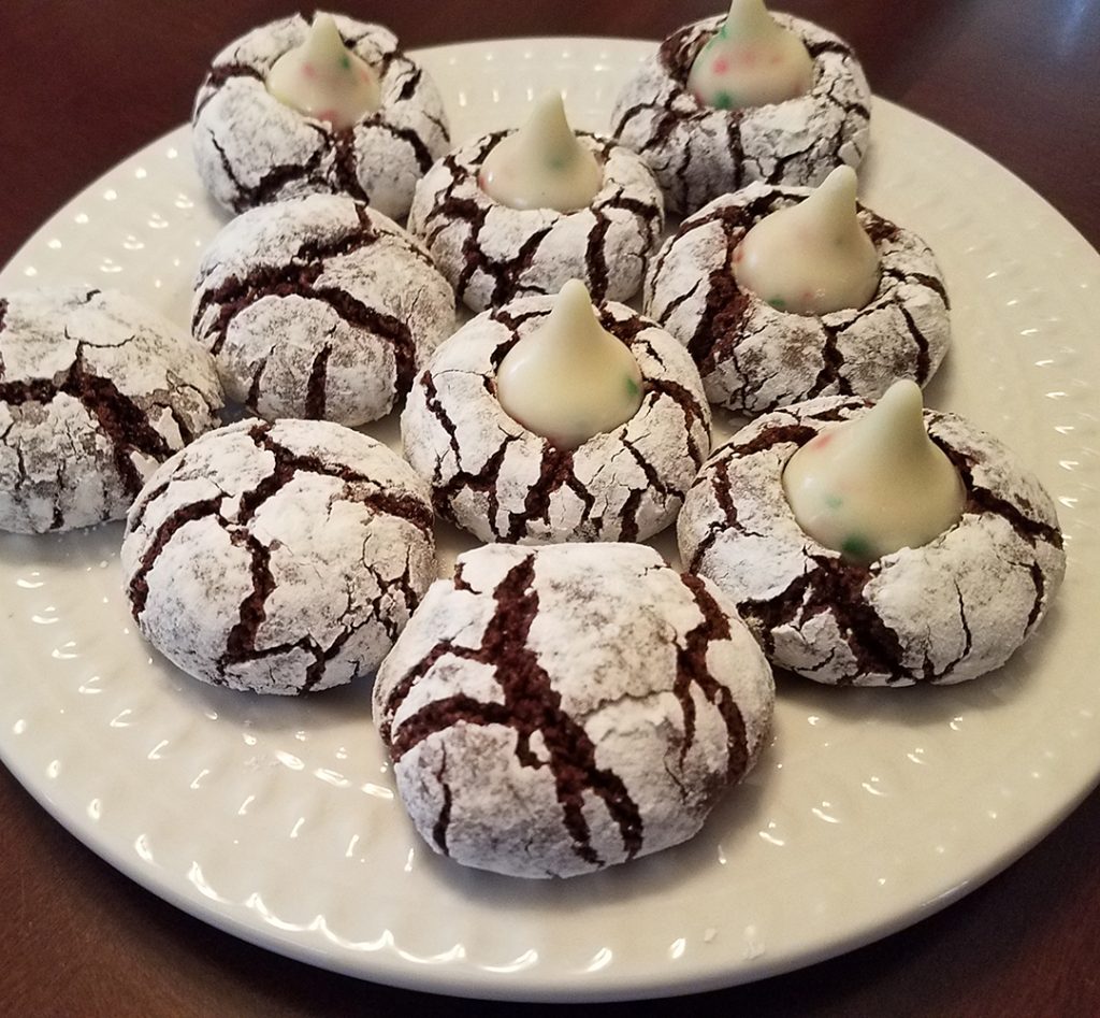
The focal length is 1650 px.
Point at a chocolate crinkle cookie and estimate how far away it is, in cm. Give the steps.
Position in the image: (568, 706)
Endpoints: (384, 740), (770, 674)
Apparent size = √((770 − 384)² + (740 − 674)²) = 392 px
True size ≈ 4.8 cm
Distance = focal length × true size ÷ apparent size = 1650 × 4.8 ÷ 392 = 20.2 cm
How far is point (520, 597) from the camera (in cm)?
20.9
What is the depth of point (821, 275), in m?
0.249
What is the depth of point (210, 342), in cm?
25.4
